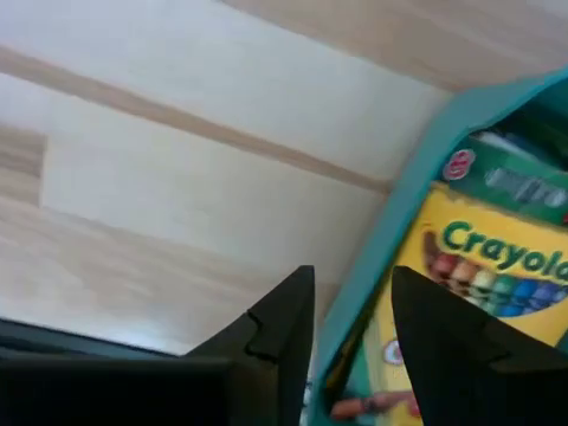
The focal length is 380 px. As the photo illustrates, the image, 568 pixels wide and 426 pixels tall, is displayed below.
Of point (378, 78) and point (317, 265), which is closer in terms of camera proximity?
point (378, 78)

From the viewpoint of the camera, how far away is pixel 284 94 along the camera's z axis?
0.135 meters

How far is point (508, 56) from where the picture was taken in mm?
129

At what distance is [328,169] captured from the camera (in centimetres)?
14.5

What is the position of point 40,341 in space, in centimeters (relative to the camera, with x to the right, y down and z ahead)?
(-10.2, 5.4, 17.1)

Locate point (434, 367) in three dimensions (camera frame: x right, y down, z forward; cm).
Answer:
(3.0, 3.0, 7.3)

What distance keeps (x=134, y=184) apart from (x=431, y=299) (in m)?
0.113

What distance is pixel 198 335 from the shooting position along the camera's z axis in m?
0.172

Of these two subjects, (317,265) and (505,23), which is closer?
(505,23)

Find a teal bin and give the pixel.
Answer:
(412, 201)

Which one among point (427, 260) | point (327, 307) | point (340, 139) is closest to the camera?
point (427, 260)

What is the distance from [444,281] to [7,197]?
0.156m

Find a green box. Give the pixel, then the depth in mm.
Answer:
(530, 187), 115 mm

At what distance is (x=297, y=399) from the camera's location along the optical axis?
0.077 meters

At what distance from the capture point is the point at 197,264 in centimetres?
15.9

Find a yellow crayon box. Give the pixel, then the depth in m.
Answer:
(495, 296), 0.120 m

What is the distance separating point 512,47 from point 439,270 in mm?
83

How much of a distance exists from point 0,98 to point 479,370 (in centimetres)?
15.9

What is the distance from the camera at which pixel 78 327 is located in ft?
0.555

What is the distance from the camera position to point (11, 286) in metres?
0.161
